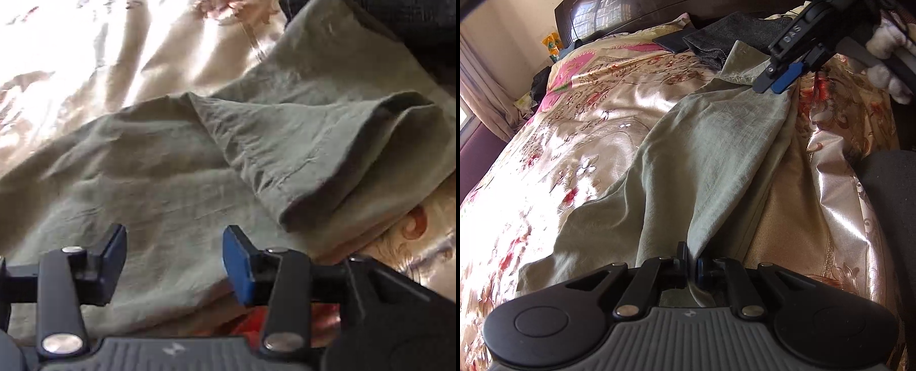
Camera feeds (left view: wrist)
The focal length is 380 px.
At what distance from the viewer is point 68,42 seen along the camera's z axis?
1.344 ft

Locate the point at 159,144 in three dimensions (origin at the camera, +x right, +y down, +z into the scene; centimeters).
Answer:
(-4.2, -2.5, 22.6)

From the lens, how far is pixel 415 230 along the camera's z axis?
0.504 ft

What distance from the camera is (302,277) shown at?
86mm

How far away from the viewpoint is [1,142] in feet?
1.092

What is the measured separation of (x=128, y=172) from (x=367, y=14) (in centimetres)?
16.4

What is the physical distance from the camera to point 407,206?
5.99 inches

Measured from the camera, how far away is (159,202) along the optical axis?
8.32 inches

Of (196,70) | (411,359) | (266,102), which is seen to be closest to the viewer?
(411,359)

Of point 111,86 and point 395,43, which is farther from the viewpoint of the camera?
point 111,86

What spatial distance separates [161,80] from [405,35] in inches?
6.98

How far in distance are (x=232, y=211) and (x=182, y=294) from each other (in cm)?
5.0

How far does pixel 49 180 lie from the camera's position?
0.241 m

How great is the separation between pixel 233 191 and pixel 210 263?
1.64 inches

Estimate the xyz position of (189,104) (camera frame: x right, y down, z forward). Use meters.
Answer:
(-0.024, -0.049, 0.227)

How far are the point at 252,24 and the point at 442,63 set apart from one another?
0.153 m

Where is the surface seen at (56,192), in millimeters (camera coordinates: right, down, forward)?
(-114, 7, 235)

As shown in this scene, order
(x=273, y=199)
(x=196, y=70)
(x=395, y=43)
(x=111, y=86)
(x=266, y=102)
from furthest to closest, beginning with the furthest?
(x=111, y=86) → (x=196, y=70) → (x=266, y=102) → (x=395, y=43) → (x=273, y=199)

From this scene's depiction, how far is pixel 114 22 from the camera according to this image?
1.288ft

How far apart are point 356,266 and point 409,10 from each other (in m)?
0.159

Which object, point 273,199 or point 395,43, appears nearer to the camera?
point 273,199

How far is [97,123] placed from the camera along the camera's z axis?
0.796 feet

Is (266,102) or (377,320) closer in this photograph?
(377,320)
